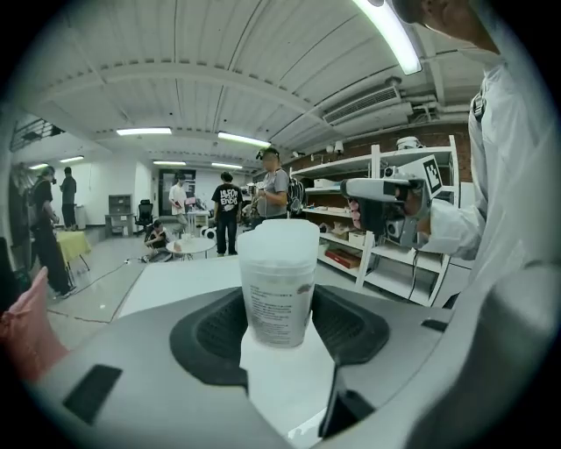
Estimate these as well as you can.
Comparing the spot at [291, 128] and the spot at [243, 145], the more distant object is the spot at [243, 145].
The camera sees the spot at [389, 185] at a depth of 0.15 metres.
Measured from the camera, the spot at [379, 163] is 1.57 metres away.
